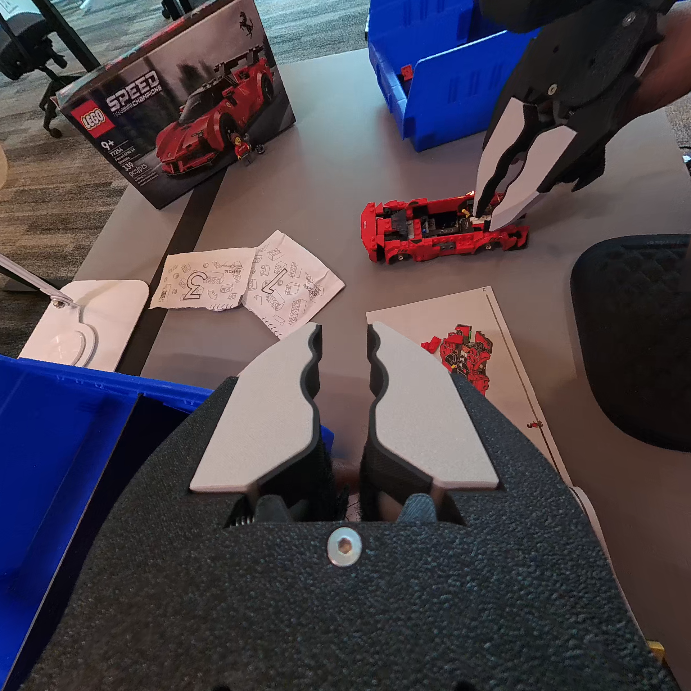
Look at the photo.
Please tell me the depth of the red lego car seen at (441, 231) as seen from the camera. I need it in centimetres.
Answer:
31.7
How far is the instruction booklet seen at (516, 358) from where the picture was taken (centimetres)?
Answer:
25.5
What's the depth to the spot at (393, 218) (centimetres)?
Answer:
30.9
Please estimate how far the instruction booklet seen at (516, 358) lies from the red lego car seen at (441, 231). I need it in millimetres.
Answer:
156
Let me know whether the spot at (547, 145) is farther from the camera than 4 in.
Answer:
yep
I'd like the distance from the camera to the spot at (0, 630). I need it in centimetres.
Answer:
23.1
